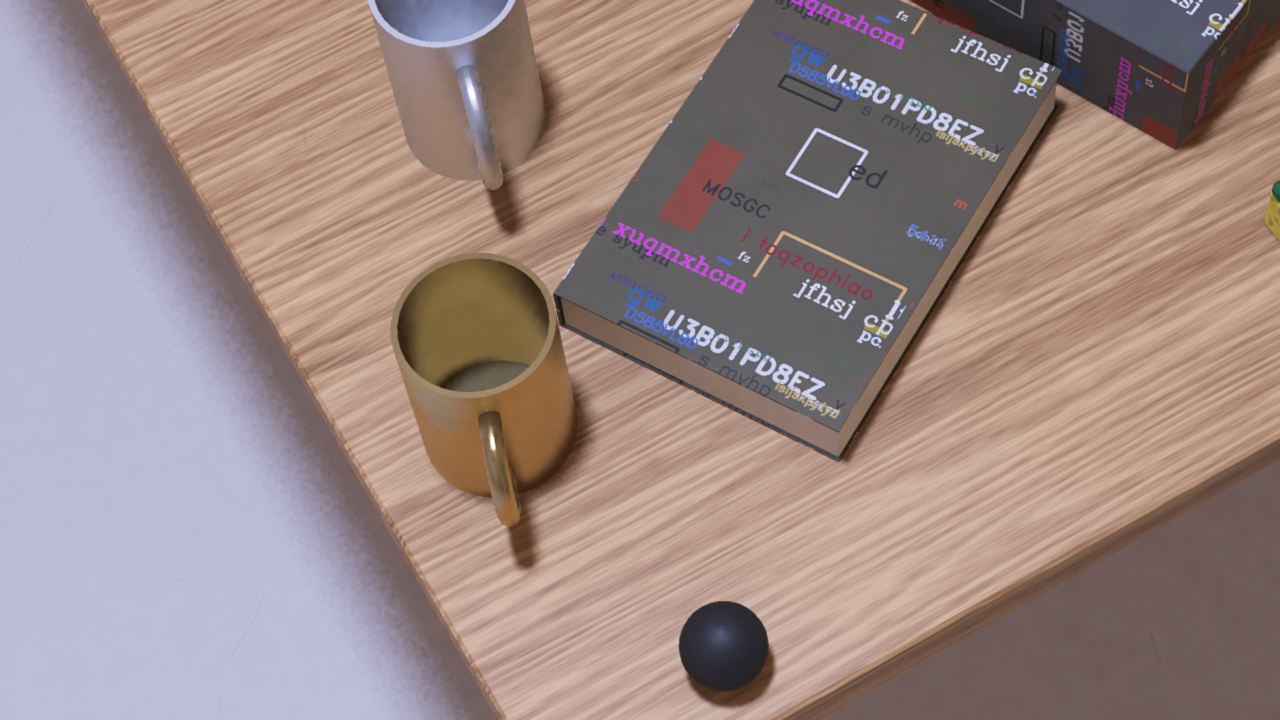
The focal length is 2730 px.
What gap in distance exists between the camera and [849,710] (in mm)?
1889

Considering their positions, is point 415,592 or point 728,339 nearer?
point 728,339

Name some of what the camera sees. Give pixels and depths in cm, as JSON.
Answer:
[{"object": "mug", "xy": [483, 348], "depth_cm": 128.7}]

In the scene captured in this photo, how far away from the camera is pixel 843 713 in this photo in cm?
188.8

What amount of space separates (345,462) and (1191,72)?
0.900m

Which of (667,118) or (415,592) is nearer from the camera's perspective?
(667,118)

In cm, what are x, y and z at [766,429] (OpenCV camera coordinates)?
(5.9, 3.2, 127.6)

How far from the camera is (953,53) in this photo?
4.365 ft

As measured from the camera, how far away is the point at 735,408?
4.202 feet

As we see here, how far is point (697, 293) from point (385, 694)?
2.385 feet

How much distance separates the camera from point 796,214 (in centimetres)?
129.3

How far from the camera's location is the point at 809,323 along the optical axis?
1.265 meters

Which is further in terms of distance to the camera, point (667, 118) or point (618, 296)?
point (667, 118)

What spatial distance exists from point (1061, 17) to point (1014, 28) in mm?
39

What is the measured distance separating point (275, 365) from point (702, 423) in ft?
2.735

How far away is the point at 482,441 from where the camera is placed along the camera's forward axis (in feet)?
3.900

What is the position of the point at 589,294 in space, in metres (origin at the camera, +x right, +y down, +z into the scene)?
(-0.024, -0.031, 1.281)

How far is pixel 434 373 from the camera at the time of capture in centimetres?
127.7
